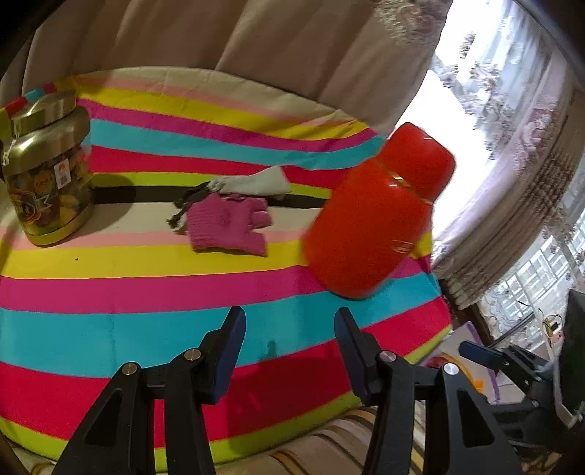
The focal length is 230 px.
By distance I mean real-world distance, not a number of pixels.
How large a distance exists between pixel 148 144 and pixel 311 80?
42.2 cm

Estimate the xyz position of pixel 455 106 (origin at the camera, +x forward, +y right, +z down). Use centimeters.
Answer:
(59.3, 68.7, -59.7)

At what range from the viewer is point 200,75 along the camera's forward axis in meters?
0.35

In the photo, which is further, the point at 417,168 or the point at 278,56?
the point at 278,56

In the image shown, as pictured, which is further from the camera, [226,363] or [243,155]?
[243,155]

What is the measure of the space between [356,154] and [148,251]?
537mm

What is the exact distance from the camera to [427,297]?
0.38 metres

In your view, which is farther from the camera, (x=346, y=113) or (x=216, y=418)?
(x=346, y=113)

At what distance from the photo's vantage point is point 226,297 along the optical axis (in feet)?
0.76

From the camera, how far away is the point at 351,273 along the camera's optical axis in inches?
10.38

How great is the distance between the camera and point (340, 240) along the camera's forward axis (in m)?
0.25

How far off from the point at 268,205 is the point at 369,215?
0.19 meters

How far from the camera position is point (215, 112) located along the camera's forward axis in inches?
16.64

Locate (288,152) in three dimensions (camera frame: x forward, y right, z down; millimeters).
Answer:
(527, -1, -246)

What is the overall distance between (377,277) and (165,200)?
31.2cm

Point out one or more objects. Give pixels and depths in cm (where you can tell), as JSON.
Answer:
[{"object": "gold-lidded jar", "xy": [48, 167]}, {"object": "striped cloth", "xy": [146, 284], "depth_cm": 20.2}, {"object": "pink glove", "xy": [226, 227], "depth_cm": 27.9}, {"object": "grey pouch", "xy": [251, 181], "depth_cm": 33.2}]

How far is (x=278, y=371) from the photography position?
20.0cm

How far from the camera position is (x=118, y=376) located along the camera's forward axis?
0.182 feet
